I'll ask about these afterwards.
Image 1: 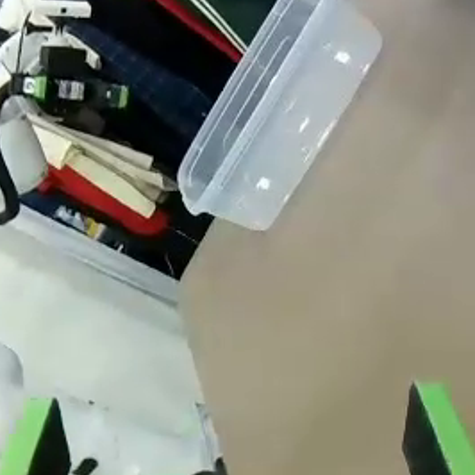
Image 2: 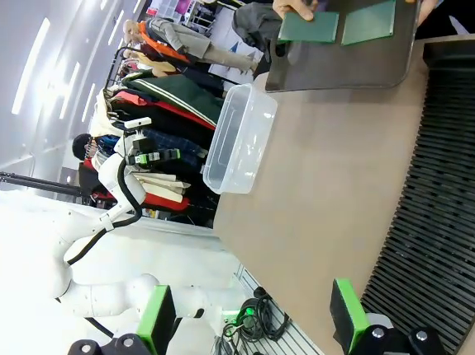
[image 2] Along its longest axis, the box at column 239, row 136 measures 0.301 m.
